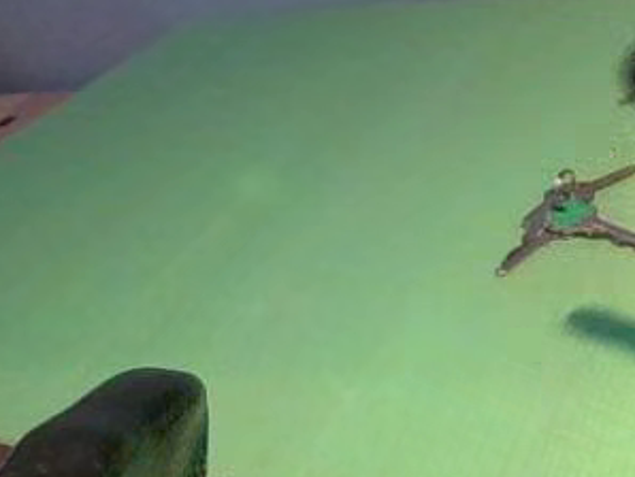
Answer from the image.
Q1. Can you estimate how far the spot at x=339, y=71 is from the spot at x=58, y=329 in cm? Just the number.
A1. 26.4

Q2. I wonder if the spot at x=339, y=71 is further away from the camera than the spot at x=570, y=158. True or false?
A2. True.

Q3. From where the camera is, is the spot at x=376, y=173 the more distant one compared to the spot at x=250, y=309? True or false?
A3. True.

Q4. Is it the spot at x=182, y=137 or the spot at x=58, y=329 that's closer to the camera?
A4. spot at x=58, y=329

